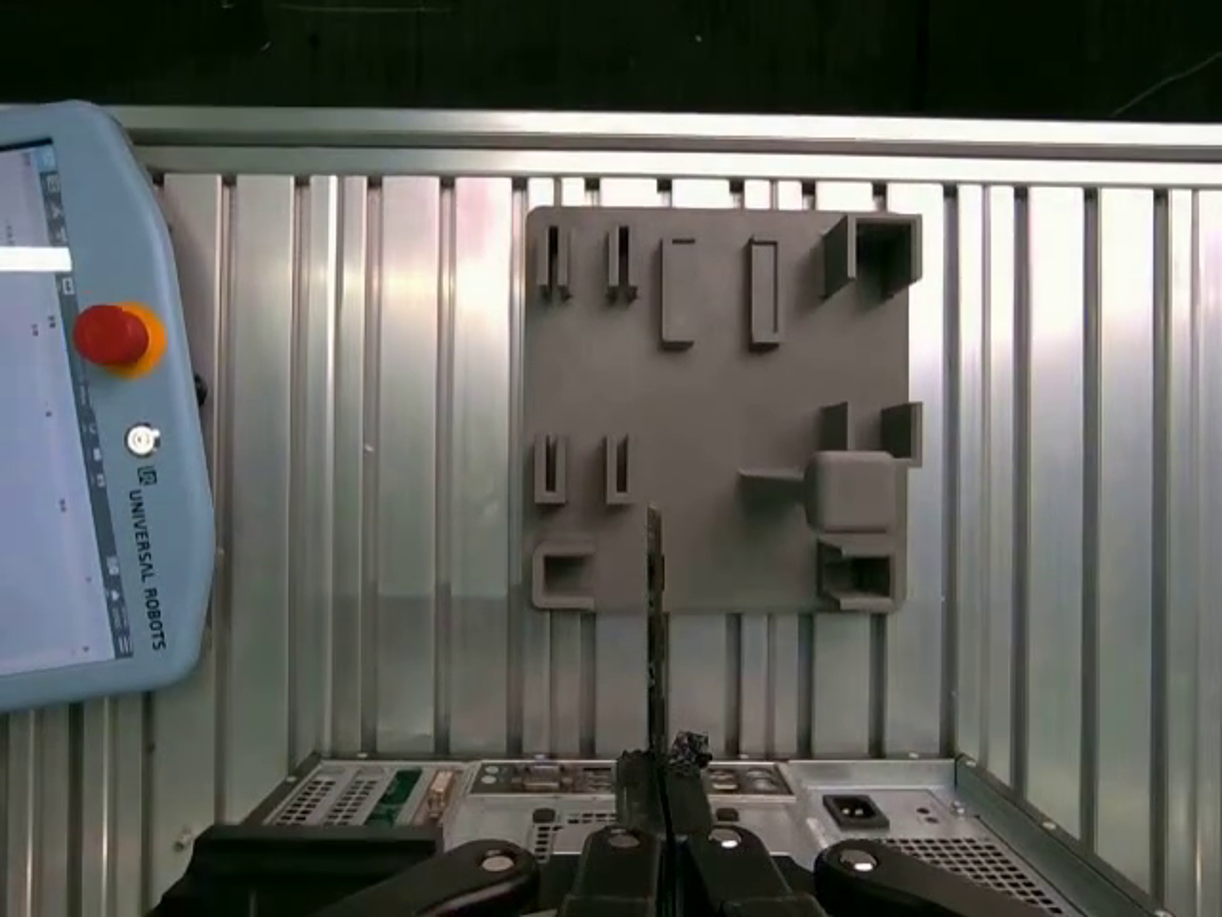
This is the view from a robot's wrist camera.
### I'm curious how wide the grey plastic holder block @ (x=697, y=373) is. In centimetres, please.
20.1 centimetres

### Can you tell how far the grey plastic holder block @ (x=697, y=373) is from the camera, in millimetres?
407 millimetres

